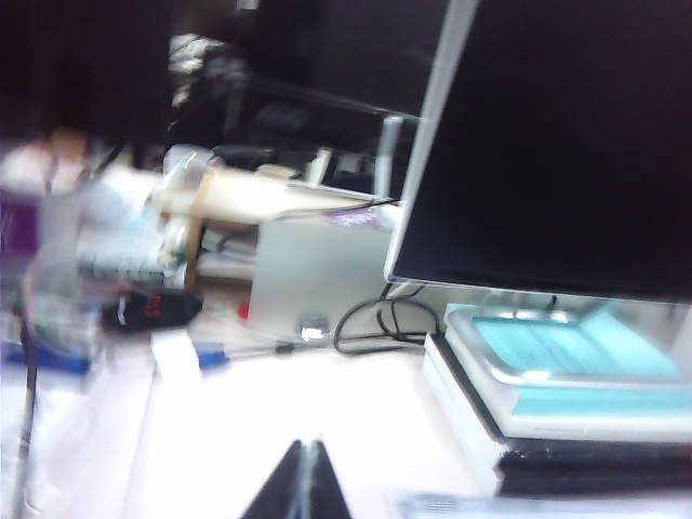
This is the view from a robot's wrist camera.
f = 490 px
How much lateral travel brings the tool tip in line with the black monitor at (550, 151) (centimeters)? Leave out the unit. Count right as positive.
17.7
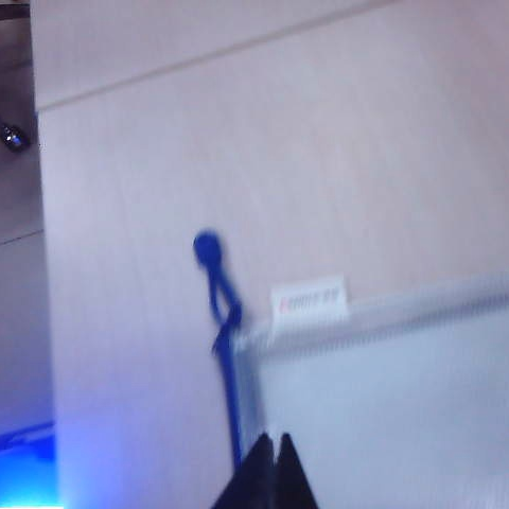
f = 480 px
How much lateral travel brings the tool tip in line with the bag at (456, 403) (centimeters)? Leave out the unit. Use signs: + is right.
7.3
